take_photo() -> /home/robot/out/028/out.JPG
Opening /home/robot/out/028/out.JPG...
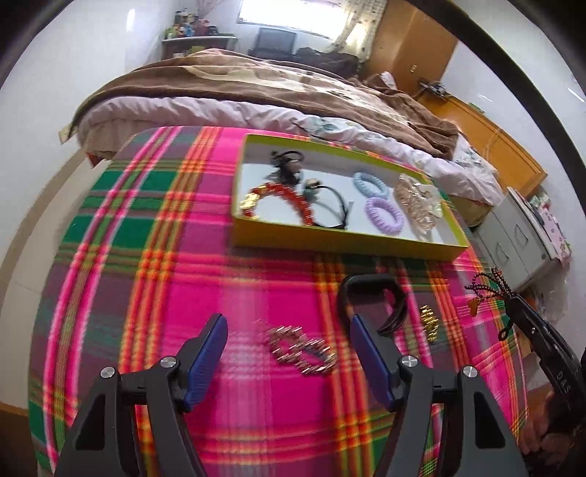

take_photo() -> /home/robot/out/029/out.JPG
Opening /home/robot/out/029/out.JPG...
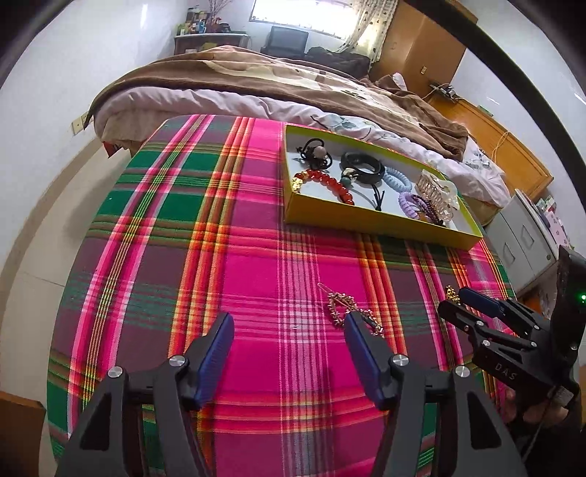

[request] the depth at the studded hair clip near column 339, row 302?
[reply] 16.3 centimeters, roughly.
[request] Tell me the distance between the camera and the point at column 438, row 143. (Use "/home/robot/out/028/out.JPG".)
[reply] The camera is 85.2 centimeters from the point at column 438, row 143.
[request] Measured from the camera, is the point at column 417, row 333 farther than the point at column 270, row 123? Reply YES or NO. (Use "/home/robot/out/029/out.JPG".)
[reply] NO.
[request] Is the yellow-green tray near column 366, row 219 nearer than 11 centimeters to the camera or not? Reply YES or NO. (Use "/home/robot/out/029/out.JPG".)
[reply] NO.
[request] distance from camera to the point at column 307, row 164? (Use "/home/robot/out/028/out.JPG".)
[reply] Approximately 28.2 centimeters.
